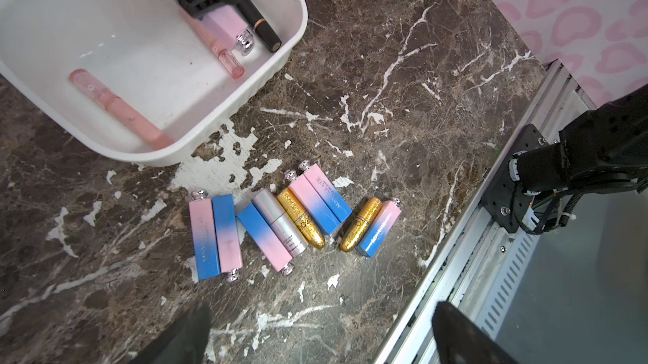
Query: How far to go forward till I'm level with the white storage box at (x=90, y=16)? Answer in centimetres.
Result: 20.7 cm
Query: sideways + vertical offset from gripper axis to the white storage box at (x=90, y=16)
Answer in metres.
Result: left: 0.219 m; up: 0.112 m
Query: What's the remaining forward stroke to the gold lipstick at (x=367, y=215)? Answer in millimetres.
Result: 178 mm
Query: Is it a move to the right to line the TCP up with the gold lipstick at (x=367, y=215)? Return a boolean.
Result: true
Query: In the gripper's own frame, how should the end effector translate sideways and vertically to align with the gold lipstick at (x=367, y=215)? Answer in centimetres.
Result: right: 5.5 cm; down: 8.4 cm
